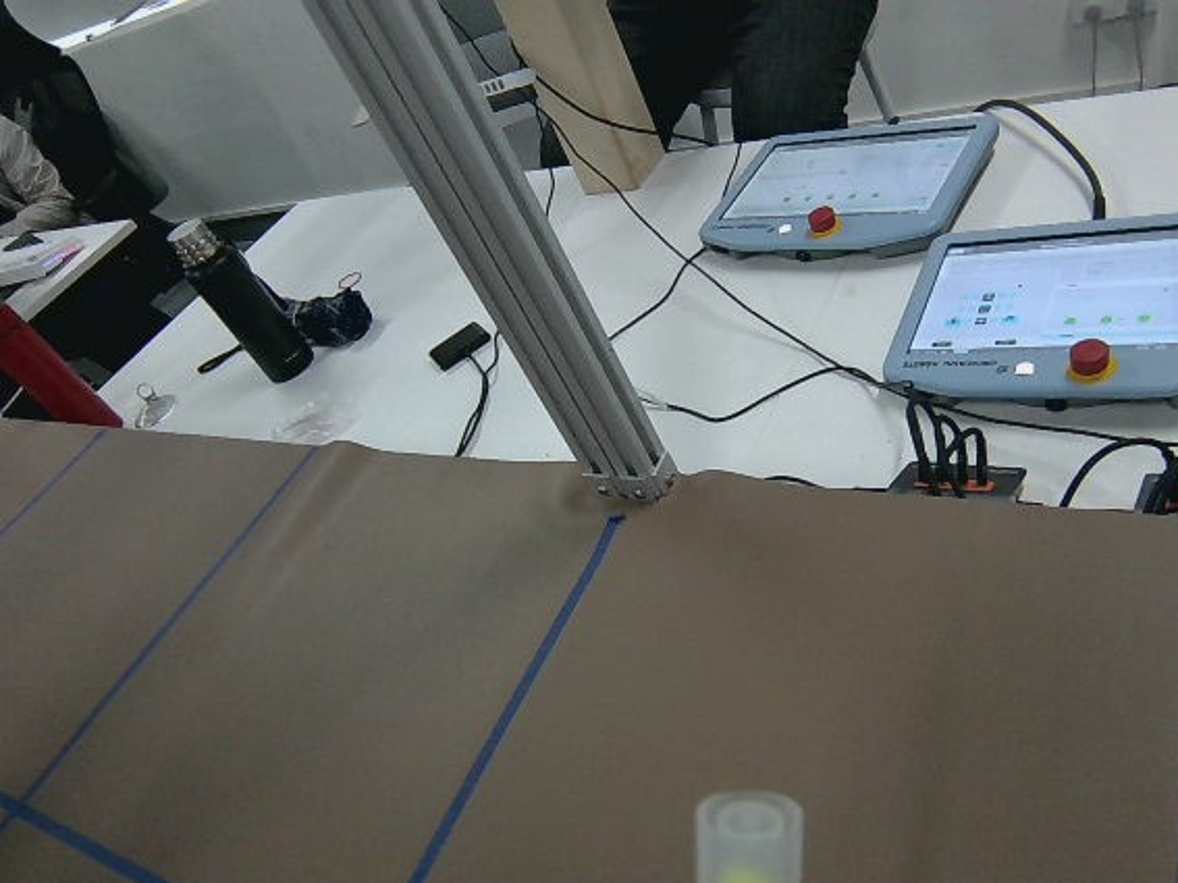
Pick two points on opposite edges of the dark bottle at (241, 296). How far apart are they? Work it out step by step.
Physical size ≈ 6.9 cm
Edges: (219, 315), (261, 281)
Size in pixels = √((261 - 219)² + (315 - 281)²) = 54 px
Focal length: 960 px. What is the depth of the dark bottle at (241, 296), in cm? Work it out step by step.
Depth = focal length · physical size / size in pixels = 960 · 6.9 / 54 = 122.7 cm
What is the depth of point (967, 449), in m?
0.727
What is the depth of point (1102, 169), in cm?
98.0
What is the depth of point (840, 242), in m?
1.015
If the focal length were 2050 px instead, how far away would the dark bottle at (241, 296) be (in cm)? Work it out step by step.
Depth = focal length · physical size / size in pixels = 2050 · 6.9 / 54 = 261.9 cm
